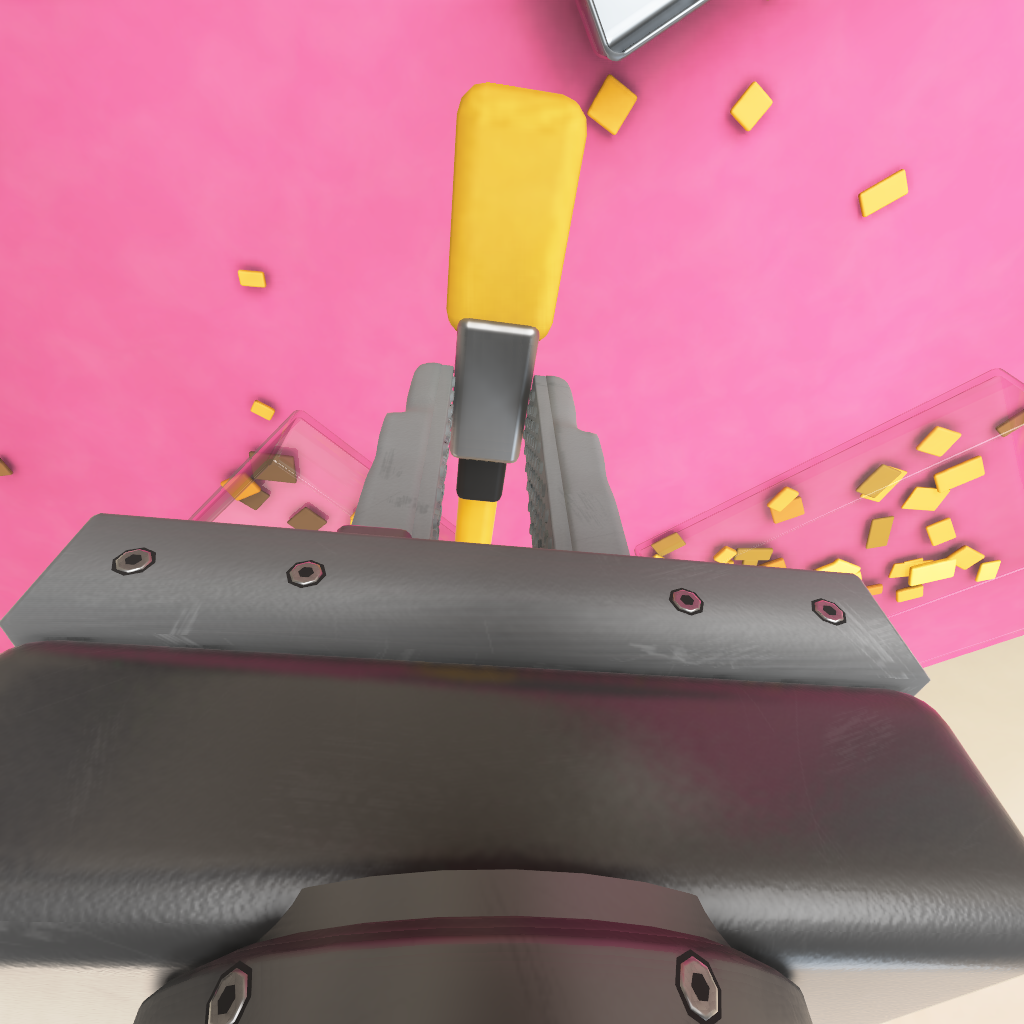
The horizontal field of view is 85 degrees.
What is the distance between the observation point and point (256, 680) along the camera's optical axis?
5.8cm

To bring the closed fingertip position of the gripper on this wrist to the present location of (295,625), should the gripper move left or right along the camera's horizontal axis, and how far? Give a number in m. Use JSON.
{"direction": "left", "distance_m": 0.019}

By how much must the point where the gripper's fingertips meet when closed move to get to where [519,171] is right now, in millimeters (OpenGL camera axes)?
(8, 43, 38)

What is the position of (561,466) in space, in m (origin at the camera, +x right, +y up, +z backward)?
(0.011, 0.010, -0.120)

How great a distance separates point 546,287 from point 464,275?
0.82 inches

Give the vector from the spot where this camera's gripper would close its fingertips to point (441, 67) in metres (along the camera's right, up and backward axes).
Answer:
(-0.042, 0.274, -0.221)

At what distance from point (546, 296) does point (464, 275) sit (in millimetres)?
21

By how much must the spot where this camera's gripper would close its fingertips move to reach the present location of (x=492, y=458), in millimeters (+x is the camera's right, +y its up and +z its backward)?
(0, -16, -10)

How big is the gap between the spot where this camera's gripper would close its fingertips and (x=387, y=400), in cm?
41.3

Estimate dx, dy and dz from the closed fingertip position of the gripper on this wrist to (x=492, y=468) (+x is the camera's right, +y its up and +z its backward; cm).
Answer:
(0.0, -1.8, -2.1)

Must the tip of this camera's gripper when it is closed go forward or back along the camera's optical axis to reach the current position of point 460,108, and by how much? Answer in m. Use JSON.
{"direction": "back", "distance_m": 0.042}

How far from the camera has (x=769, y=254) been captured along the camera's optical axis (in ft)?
1.520

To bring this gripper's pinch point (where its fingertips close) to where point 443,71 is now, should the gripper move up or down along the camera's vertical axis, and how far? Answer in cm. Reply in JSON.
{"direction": "up", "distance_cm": 27.2}

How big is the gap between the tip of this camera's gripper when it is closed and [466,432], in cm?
1.2

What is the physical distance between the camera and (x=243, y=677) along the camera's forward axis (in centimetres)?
5.8

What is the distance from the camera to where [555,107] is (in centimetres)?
11.7

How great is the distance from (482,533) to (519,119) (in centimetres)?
12.6

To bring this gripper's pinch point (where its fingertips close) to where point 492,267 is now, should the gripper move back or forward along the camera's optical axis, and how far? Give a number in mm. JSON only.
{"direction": "back", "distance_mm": 24}

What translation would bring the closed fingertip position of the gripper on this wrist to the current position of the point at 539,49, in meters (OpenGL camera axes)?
(0.025, 0.282, -0.215)

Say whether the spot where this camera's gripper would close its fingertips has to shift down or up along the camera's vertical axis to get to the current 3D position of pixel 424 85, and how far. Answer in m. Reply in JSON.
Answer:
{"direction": "up", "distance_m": 0.267}
